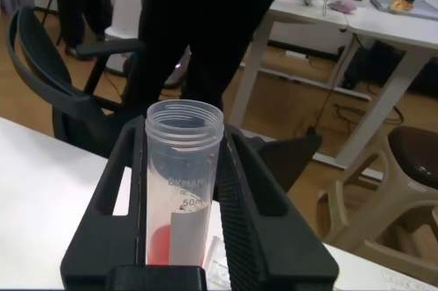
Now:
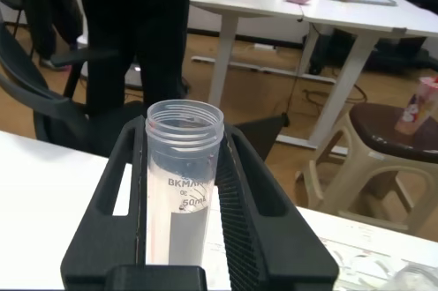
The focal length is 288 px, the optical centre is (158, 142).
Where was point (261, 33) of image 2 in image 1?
[296, 41]
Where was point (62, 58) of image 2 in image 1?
[87, 49]
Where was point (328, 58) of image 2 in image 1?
[364, 73]
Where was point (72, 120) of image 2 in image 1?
[91, 120]
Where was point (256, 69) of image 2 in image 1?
[285, 77]
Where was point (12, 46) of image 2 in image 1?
[38, 33]
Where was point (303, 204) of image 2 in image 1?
[324, 227]
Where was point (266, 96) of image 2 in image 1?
[294, 107]
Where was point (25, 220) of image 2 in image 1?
[28, 230]
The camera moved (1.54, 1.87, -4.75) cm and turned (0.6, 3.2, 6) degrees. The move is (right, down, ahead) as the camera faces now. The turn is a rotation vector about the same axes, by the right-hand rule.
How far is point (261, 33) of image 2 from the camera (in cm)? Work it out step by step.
In image 1: (296, 41)
Lens distortion: small
Without the rotation = (296, 41) rotated by (-0.6, -3.2, -6) degrees = (266, 34)
Shift in x = 266 - 261 = 5 px, too small to triangulate
Depth ≈ 291.5 cm
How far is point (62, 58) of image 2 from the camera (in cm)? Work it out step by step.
In image 1: (87, 49)
Lens distortion: small
Without the rotation = (87, 49) rotated by (-0.6, -3.2, -6) degrees = (61, 60)
Shift in y = 60 - 58 = 2 px, too small to triangulate
Depth ≈ 83.5 cm
